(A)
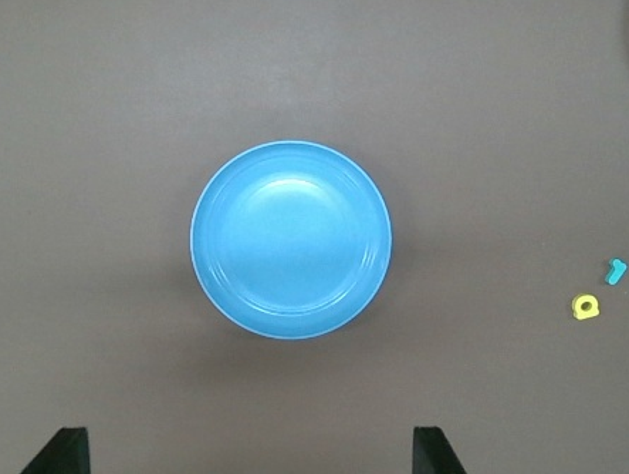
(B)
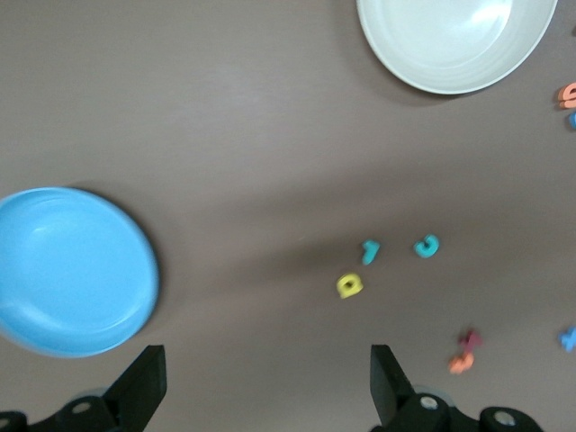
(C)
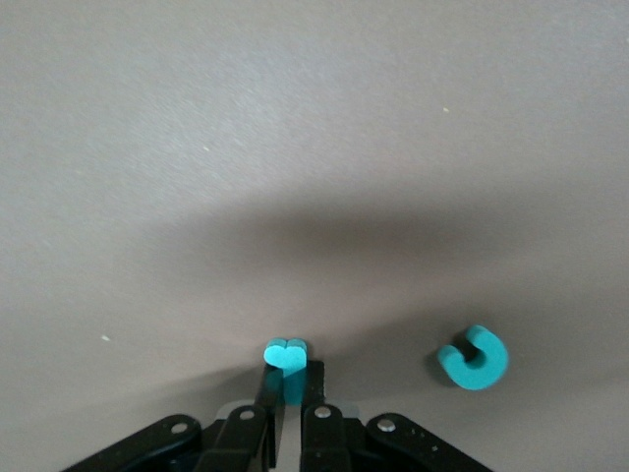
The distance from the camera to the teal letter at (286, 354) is 0.149 m.
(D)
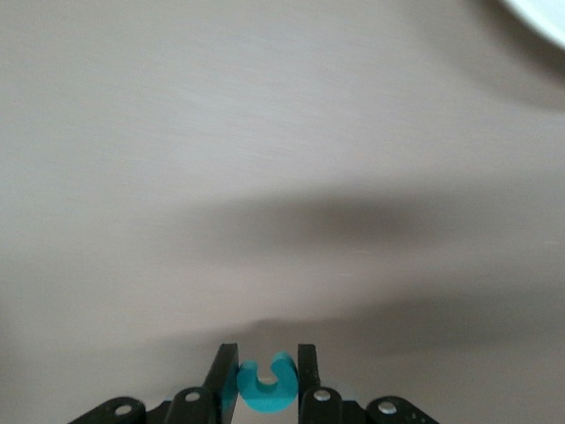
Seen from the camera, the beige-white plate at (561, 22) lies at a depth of 0.158 m.
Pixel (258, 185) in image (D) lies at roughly 0.187 m from the camera.
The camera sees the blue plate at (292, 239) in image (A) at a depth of 0.561 m.
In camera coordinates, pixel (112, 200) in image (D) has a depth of 0.194 m.
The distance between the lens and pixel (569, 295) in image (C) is 0.156 m.
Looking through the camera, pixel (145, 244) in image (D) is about 0.195 m away.
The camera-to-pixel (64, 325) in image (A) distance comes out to 0.564 m.
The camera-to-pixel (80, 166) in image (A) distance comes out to 0.542 m.
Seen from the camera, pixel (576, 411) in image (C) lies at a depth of 0.165 m.
